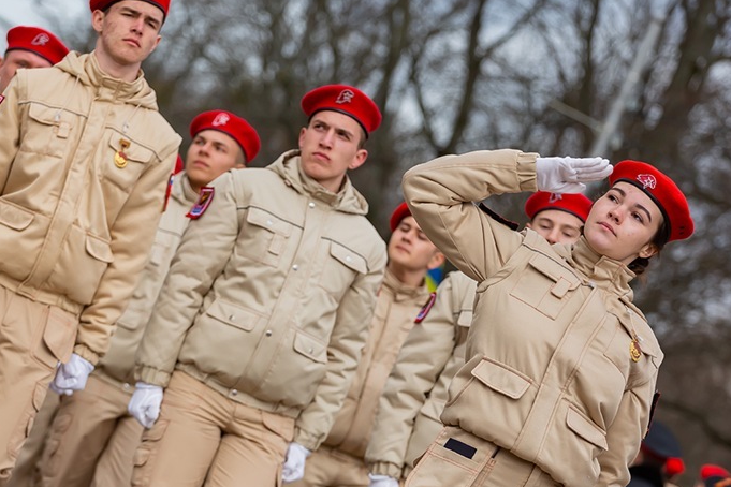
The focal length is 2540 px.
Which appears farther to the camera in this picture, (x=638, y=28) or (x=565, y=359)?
(x=638, y=28)

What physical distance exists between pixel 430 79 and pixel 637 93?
6.07m

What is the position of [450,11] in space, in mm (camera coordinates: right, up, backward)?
(1749, 4794, -52427)

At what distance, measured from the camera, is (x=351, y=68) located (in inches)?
2166

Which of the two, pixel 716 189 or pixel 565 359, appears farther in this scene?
pixel 716 189

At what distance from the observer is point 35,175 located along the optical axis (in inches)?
463

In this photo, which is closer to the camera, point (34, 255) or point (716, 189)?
point (34, 255)

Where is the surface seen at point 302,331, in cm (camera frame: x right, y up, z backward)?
(-33, -46, -1321)

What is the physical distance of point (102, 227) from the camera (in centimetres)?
1220

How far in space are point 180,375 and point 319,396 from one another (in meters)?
1.05

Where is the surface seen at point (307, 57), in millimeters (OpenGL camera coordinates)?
(-1259, 4043, -55147)

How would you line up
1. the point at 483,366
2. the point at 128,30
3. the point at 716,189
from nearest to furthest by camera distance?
the point at 483,366
the point at 128,30
the point at 716,189

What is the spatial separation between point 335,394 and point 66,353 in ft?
6.84

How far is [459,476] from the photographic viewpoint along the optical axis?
9.96m

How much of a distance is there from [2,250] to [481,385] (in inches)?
105

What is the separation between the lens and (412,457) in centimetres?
1416

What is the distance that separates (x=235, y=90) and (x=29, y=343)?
45.0 m

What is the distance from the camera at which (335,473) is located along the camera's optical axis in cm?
1558

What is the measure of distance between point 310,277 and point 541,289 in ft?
10.2

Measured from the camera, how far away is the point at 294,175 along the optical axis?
44.9ft

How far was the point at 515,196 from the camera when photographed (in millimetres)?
43748

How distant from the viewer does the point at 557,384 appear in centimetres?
1012

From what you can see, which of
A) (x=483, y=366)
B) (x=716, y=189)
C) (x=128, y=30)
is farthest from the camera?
(x=716, y=189)
